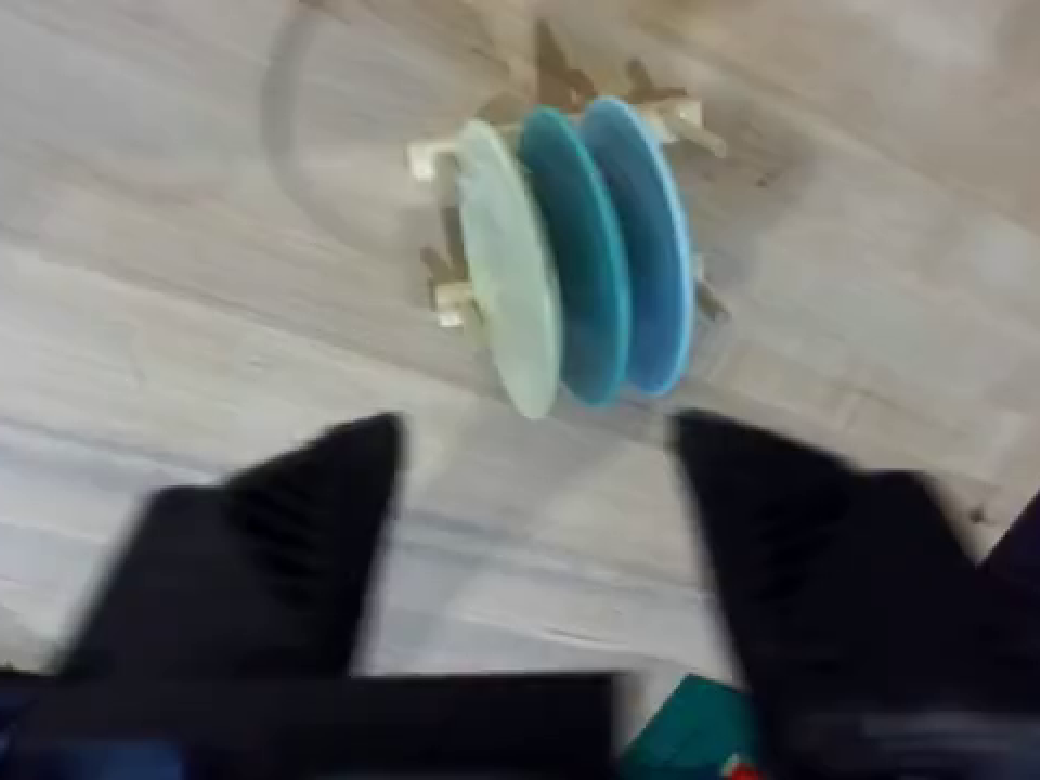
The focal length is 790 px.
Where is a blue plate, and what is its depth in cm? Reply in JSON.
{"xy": [648, 226], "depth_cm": 26.6}
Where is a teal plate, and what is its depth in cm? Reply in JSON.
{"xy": [579, 250], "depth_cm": 27.7}
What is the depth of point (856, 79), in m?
0.358
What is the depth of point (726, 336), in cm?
41.0
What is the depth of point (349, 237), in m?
0.353
